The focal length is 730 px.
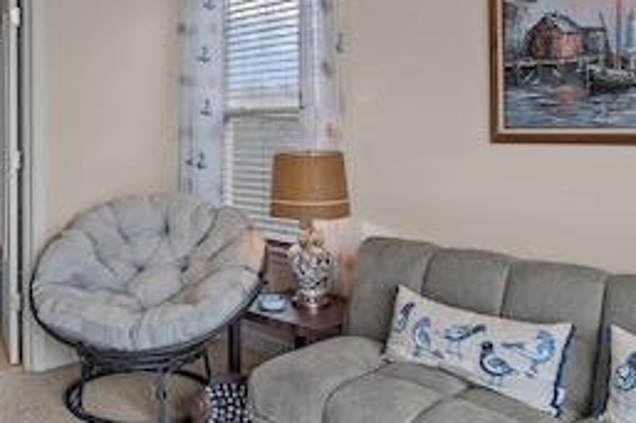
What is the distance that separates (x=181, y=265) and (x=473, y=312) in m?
1.46

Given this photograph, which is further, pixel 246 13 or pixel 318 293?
pixel 246 13

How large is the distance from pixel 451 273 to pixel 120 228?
1.73 metres

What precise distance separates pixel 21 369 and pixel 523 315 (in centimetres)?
250

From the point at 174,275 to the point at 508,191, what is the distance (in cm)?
154

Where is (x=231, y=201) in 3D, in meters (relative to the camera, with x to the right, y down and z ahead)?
(-0.53, -0.06, 4.32)

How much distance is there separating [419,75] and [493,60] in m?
0.35

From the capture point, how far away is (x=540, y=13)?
3.03 m

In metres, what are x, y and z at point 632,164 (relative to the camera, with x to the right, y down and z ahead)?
(1.08, -0.19, 2.91)

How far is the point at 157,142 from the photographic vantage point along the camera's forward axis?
4232mm

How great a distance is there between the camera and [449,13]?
10.8 ft

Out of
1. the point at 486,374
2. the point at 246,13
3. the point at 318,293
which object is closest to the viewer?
the point at 486,374

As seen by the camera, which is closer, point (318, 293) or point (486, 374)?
point (486, 374)

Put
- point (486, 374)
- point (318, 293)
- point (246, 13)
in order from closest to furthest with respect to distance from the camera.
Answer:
point (486, 374)
point (318, 293)
point (246, 13)

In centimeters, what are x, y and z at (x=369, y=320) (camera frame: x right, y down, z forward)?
(18, 43, 316)

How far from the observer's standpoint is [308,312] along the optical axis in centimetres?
336

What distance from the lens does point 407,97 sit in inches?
136

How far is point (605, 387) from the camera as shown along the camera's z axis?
8.67 ft

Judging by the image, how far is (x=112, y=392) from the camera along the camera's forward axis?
356 centimetres

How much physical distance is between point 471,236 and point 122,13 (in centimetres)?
220

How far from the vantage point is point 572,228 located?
10.1 ft

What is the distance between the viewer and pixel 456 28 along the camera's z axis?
3.28 metres
